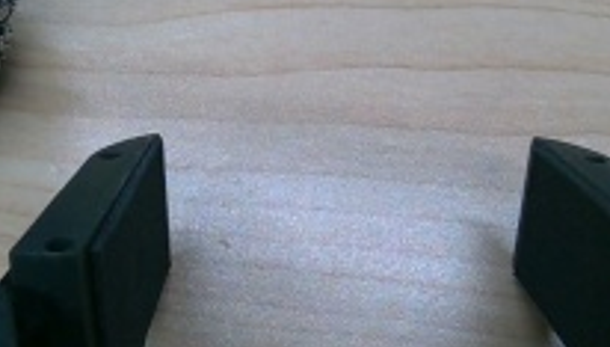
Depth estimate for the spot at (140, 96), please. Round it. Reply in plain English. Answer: Roughly 12 cm from the viewpoint.
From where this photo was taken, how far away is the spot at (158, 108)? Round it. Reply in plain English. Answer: Approximately 12 cm.
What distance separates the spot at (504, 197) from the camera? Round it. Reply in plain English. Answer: Maybe 12 cm.
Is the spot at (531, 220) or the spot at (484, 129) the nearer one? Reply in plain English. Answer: The spot at (531, 220) is closer to the camera.
